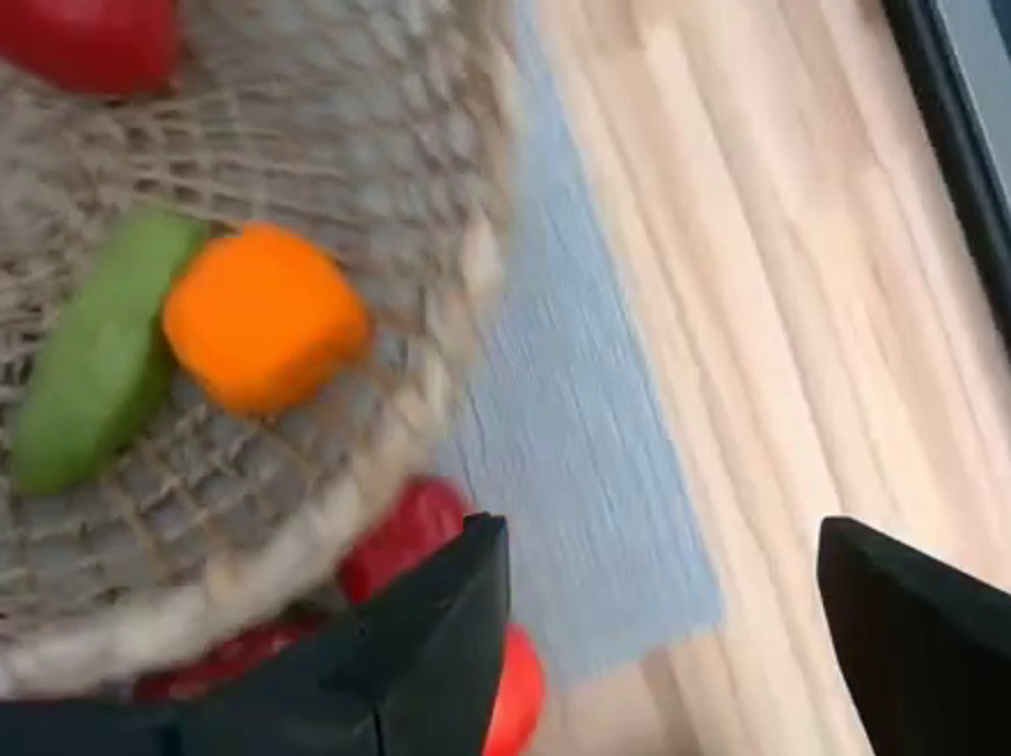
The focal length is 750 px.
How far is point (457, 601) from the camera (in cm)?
7.7
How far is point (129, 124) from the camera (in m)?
0.333
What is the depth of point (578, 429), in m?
0.367
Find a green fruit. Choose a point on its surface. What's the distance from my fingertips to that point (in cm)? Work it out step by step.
Where the fingertips would meet: pixel (681, 543), depth ~ 10.9 cm
Green fruit: pixel (102, 363), depth ~ 28.7 cm
Ahead = object depth - fingertip depth = 28.7 - 10.9 = 17.8 cm
Right of the fingertips ~ -20.8 cm
Down from the fingertips ~ -4.0 cm
Distance = sqrt(ahead**2 + right**2 + down**2) = sqrt(17.8**2 + (-20.8)**2 + (-4.0)**2) = 27.7 cm
